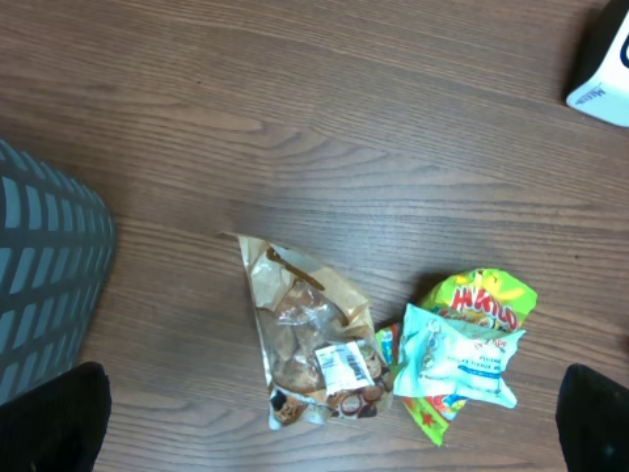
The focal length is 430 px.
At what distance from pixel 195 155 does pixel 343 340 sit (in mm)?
230

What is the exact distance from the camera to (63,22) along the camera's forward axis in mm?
422

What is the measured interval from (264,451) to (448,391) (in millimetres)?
194

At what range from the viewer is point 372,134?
438mm

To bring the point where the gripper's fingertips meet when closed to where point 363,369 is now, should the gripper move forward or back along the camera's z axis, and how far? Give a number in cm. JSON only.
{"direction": "forward", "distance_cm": 26.1}

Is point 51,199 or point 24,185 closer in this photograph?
point 24,185

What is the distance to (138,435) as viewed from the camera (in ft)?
1.364

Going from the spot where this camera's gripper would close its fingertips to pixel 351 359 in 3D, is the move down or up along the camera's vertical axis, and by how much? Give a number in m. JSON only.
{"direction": "down", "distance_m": 0.071}

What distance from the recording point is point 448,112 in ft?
1.455

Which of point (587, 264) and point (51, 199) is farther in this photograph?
point (587, 264)

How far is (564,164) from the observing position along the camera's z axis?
0.450 meters

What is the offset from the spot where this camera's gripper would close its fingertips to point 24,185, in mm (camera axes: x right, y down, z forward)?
(-150, -60, 125)

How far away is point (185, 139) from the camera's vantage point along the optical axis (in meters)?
0.426

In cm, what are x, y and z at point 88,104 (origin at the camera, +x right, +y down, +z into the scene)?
(-22.1, -12.9, 42.1)

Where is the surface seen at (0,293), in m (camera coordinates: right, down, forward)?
(-0.153, 0.028, 0.210)

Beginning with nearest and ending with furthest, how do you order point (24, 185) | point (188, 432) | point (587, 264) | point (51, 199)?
point (24, 185)
point (51, 199)
point (188, 432)
point (587, 264)

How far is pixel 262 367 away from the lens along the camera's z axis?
425mm

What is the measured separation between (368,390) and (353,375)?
0.017 meters

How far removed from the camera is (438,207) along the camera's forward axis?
440 mm

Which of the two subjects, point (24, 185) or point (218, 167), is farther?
point (218, 167)

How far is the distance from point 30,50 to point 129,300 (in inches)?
10.30

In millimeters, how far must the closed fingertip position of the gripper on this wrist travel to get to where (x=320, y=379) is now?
291

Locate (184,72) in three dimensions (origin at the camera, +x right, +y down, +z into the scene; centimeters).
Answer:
(-13.0, -16.3, 42.8)

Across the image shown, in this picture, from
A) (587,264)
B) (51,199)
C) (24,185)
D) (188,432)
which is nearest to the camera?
(24,185)

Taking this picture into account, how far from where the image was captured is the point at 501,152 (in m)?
0.446

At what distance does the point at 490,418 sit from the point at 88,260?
411 mm
